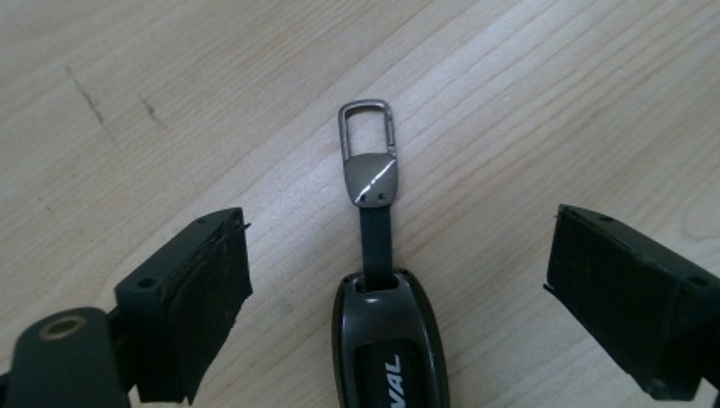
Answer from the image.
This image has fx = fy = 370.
### What depth would a depth sensor at the camera report for point (503,51) in metres?
It's roughly 0.146 m from the lens.

### distance from point (221,371) to point (372,249) in metres?
Estimated: 0.085 m.

### Find the dark car key fob. Give the pixel, then the depth in metres.
(389,352), 0.129 m

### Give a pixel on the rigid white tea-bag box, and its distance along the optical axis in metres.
I can't find the rigid white tea-bag box in this picture.

### Please estimate how far the metal clip @ (367,152) lies from point (352,322). In metres, please.
Approximately 0.066 m.

